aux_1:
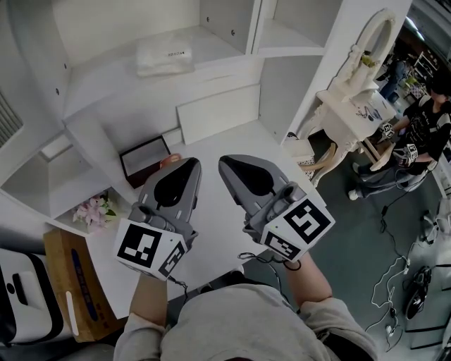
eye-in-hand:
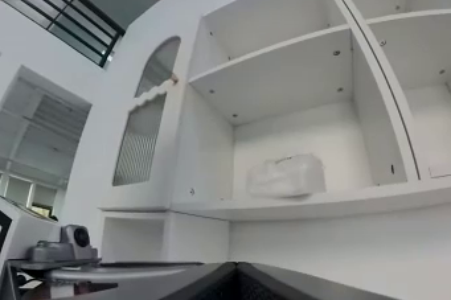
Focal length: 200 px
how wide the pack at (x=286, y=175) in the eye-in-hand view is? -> 54 millimeters
